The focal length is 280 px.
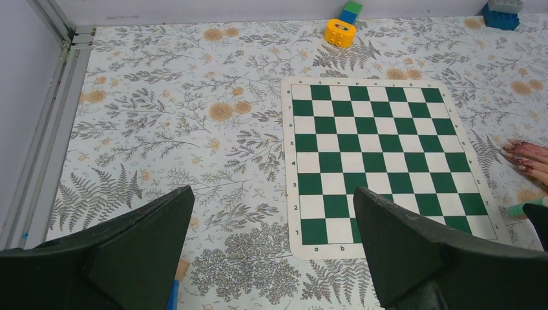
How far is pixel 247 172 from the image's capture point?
437mm

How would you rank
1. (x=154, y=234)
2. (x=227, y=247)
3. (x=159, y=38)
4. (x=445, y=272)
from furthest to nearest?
1. (x=159, y=38)
2. (x=227, y=247)
3. (x=154, y=234)
4. (x=445, y=272)

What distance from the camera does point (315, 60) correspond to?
56.5cm

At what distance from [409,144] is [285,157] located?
0.219 m

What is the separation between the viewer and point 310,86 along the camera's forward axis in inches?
20.88

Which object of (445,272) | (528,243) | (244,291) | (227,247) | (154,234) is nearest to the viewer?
(445,272)

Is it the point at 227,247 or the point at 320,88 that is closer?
the point at 227,247

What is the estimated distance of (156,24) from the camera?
59.0cm

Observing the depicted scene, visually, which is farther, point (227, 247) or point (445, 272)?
point (227, 247)

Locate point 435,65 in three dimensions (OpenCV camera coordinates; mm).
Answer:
(339, -196, 583)

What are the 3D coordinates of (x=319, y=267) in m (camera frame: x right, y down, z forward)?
(0.060, 0.149, 0.378)

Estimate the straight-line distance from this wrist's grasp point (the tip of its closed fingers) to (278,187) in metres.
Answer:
0.281

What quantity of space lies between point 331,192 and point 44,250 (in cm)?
39.3

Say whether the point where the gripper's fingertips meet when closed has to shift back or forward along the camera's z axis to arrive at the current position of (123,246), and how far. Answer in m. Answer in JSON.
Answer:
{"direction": "back", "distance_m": 0.066}

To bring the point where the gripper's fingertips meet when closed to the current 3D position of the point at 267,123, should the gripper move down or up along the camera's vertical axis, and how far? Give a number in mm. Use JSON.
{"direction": "up", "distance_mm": 78}

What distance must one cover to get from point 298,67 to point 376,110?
0.173 meters

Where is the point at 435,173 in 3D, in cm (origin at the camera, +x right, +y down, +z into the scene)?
(26.6, 2.6, 45.8)

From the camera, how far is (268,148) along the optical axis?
0.461 m

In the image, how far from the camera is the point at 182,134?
0.463 metres

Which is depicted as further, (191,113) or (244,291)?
(191,113)

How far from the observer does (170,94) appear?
1.644ft

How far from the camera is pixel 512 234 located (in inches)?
16.41

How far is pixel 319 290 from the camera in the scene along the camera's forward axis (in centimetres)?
36.4

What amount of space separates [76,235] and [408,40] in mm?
703

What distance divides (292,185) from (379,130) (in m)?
0.191

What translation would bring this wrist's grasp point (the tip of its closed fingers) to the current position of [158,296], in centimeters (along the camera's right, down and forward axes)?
(-4.4, 3.6, -4.1)

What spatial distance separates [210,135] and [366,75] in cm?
33.1
